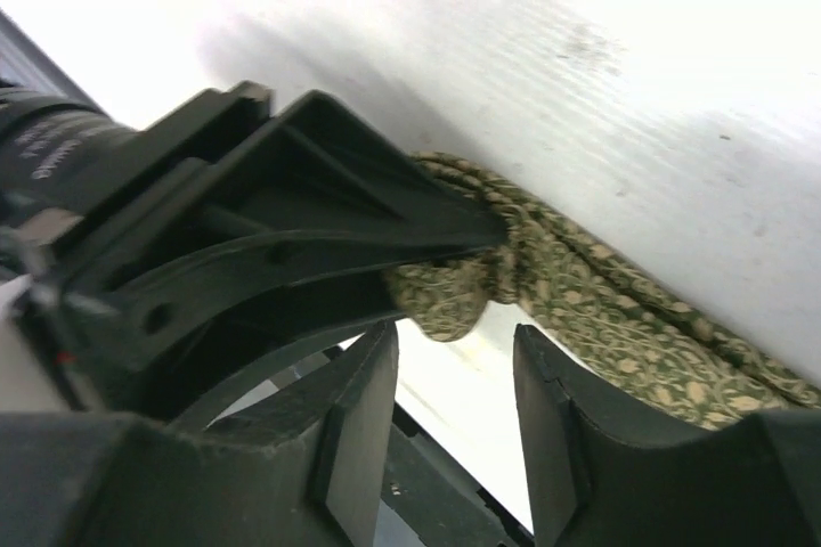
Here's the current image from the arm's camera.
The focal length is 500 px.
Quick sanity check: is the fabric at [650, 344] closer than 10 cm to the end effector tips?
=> yes
